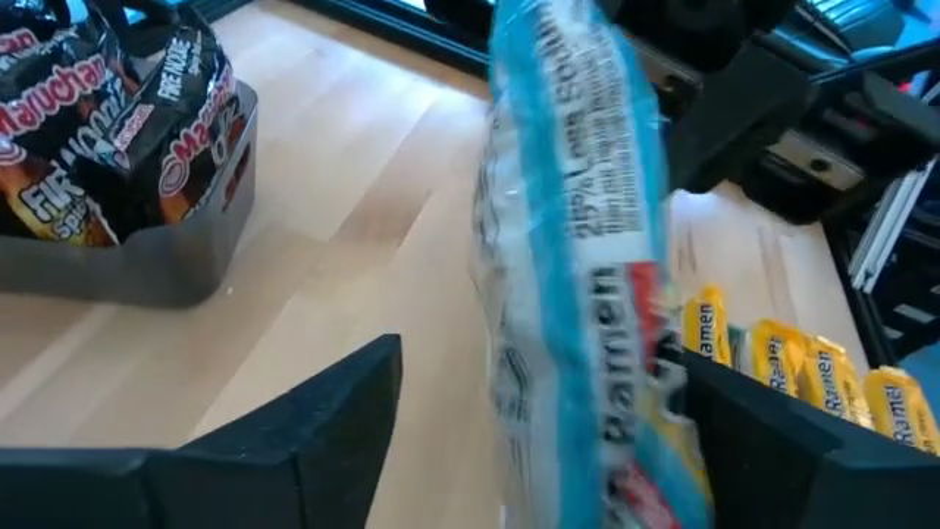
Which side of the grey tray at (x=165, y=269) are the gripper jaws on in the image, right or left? Right.
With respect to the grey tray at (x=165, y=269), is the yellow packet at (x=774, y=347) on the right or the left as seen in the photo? Right.
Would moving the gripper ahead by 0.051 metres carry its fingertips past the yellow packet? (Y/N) N.
